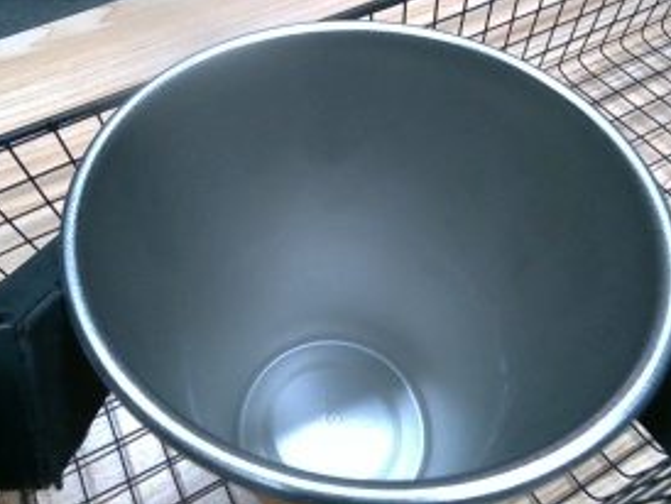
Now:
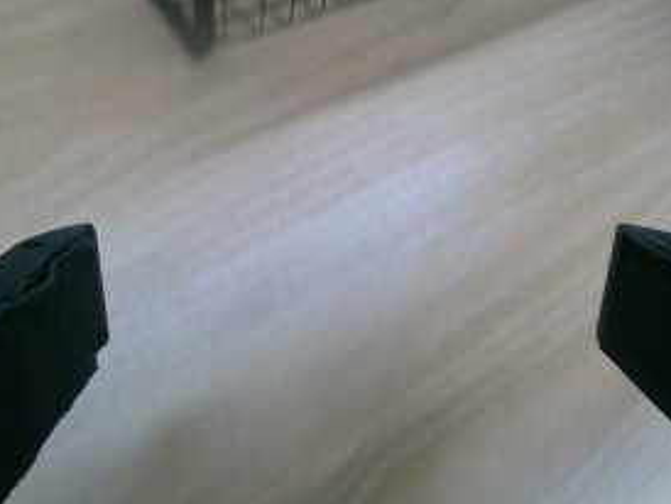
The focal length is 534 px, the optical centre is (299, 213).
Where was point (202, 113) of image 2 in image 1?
out of view
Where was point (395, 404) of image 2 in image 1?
out of view
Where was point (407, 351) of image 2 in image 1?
out of view
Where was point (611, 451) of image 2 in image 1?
out of view
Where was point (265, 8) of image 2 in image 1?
out of view
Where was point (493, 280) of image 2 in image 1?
out of view
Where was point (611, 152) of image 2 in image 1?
out of view
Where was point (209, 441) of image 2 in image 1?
out of view
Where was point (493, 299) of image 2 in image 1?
out of view
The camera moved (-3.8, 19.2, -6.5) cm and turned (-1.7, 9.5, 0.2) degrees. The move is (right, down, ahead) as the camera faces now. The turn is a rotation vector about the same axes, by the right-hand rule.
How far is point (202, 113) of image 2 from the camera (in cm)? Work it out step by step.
Same point in image 1: out of view, so can't triangulate
Depth by eye: about 16.7 cm
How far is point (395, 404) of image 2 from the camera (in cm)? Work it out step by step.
Same point in image 1: out of view, so can't triangulate
Depth by eye: about 12.4 cm
